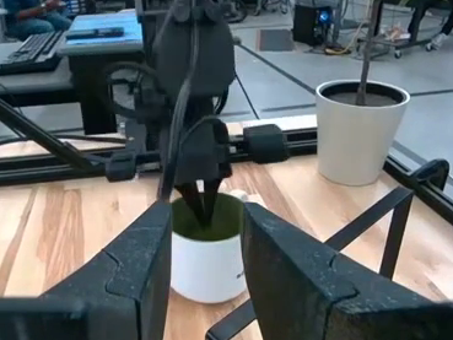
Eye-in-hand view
Prompt: Robot self-check: advance 0.1 metres in gripper direction; still short of the mug?
Response: Yep.

